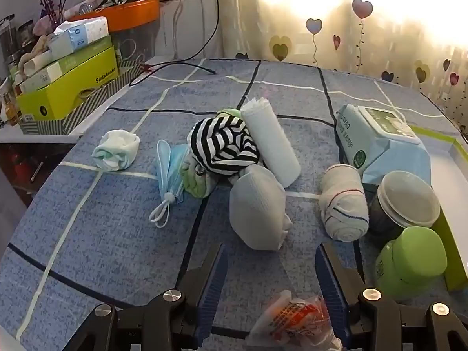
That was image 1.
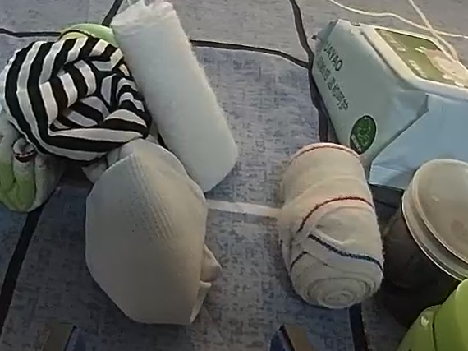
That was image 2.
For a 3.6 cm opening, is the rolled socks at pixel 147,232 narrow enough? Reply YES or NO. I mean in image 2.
NO
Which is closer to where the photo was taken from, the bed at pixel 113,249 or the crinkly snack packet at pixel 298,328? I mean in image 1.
Comparing the bed at pixel 113,249 with the crinkly snack packet at pixel 298,328, the nearer to the camera is the crinkly snack packet.
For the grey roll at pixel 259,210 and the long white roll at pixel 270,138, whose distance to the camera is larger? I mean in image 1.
Measured from the camera, the farther of the grey roll at pixel 259,210 and the long white roll at pixel 270,138 is the long white roll.
